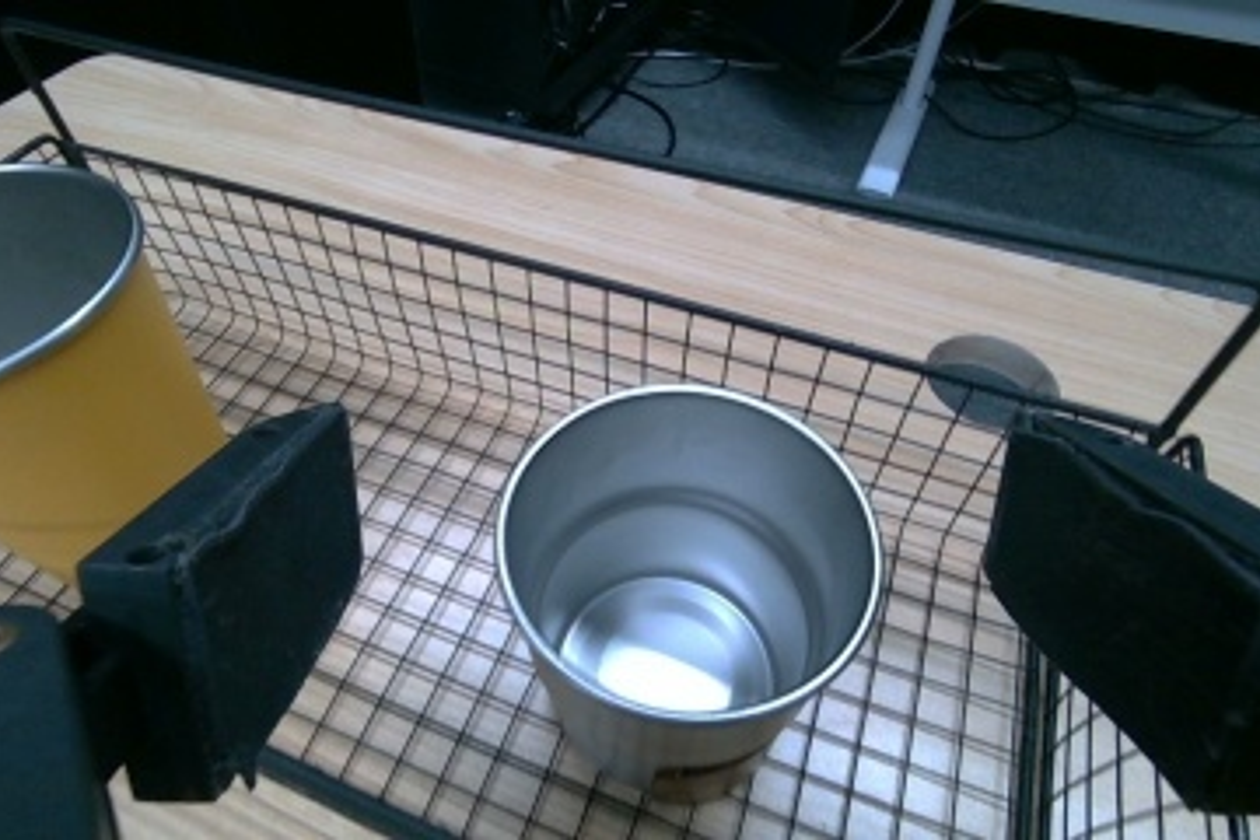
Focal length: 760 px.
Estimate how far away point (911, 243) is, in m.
0.35
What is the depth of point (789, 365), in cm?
30.5
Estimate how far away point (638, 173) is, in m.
0.39
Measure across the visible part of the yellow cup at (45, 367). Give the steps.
Actual size ≈ 10.6 cm
Endpoints: (45, 166), (45, 565)
Size in pixels = 565 - 166 = 399 px
